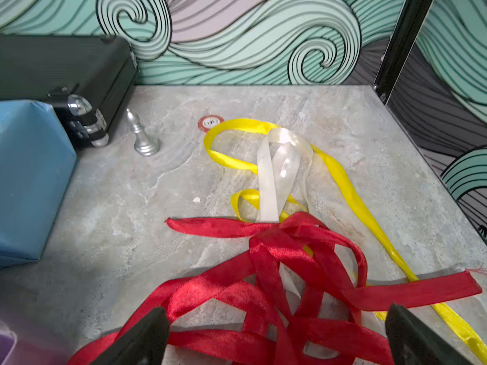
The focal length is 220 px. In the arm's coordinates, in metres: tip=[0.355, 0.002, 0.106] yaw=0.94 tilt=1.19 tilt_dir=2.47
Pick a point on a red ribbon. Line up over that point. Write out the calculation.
Red ribbon: pixel (269, 362)
Spot straight below the gripper: (262, 353)
Error right in the picture ≈ 0.005 m
Error up in the picture ≈ -0.005 m
Picture right, in the arm's axes = (cos(yaw), sin(yaw)) = (cos(0.94), sin(0.94)) = (0.590, 0.808)
Picture up, in the arm's axes = (-sin(yaw), cos(yaw)) = (-0.808, 0.590)
Move = error right · picture right + error up · picture up = 0.005 · (0.590, 0.808) + (-0.005) · (-0.808, 0.590) = (0.007, 0.001) m
Target = tip + move = (0.355, 0.002) + (0.007, 0.001) = (0.362, 0.003) m
Length of the move = √(0.007² + 0.001²) = 0.007 m
Lined up to begin with (within 0.02 m)? 0.007 < 0.02, so yes
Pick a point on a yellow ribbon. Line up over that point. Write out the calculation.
Yellow ribbon: pixel (245, 125)
Spot straight below the gripper: (262, 353)
Error right in the picture ≈ -0.036 m
Error up in the picture ≈ 0.272 m
Picture right, in the arm's axes = (cos(yaw), sin(yaw)) = (cos(0.94), sin(0.94)) = (0.590, 0.808)
Picture up, in the arm's axes = (-sin(yaw), cos(yaw)) = (-0.808, 0.590)
Move = error right · picture right + error up · picture up = -0.036 · (0.590, 0.808) + 0.272 · (-0.808, 0.590) = (-0.241, 0.131) m
Target = tip + move = (0.355, 0.002) + (-0.241, 0.131) = (0.114, 0.133) m
Length of the move = √((-0.241)² + 0.131²) = 0.274 m
Lined up to begin with (within 0.02 m)? 0.274 ≥ 0.02, so no
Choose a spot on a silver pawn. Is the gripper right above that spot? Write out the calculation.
Silver pawn: pixel (148, 144)
Spot straight below the gripper: (262, 353)
Error right in the picture ≈ -0.158 m
Error up in the picture ≈ 0.211 m
Picture right, in the arm's axes = (cos(yaw), sin(yaw)) = (cos(0.94), sin(0.94)) = (0.590, 0.808)
Picture up, in the arm's axes = (-sin(yaw), cos(yaw)) = (-0.808, 0.590)
Move = error right · picture right + error up · picture up = -0.158 · (0.590, 0.808) + 0.211 · (-0.808, 0.590) = (-0.264, -0.003) m
Target = tip + move = (0.355, 0.002) + (-0.264, -0.003) = (0.091, -0.001) m
Length of the move = √((-0.264)² + (-0.003)²) = 0.264 m
Lined up (within 0.02 m)? 0.264 ≥ 0.02, so no
